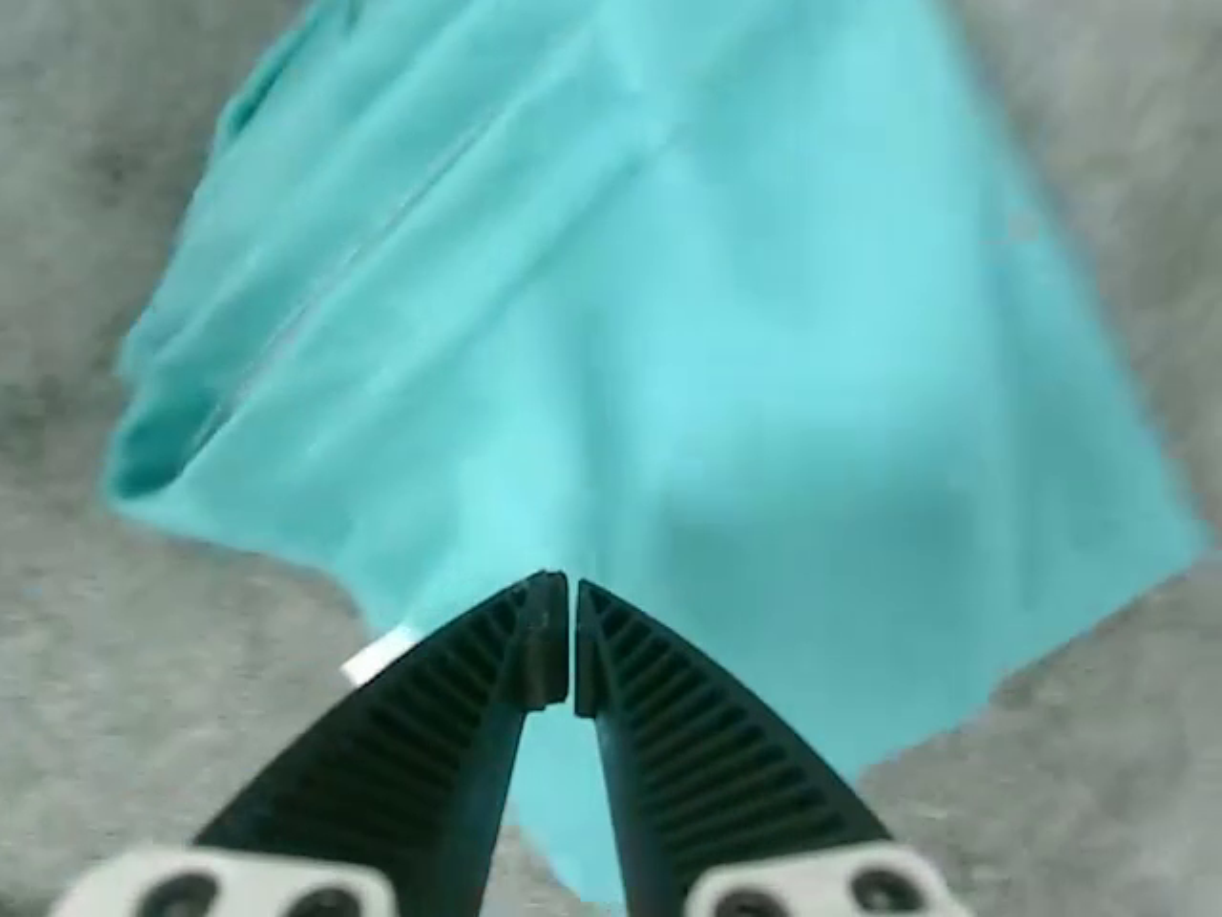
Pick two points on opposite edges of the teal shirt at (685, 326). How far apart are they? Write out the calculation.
Real span ≈ 19.0 cm
Edges: (203, 181), (1169, 472)
Span in the image = sqrt((1169 - 203)^2 + (472 - 181)^2) = 1009 px
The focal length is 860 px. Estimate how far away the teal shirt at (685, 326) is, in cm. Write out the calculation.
Depth = focal length * real span / span in the image = 860 * 19.0 / 1009 = 16.2 cm
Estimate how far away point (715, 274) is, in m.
0.150
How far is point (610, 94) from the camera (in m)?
0.139
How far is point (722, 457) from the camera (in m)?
0.162
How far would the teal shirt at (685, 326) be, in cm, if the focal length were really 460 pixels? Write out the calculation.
Depth = focal length * real span / span in the image = 460 * 19.0 / 1009 = 8.7 cm
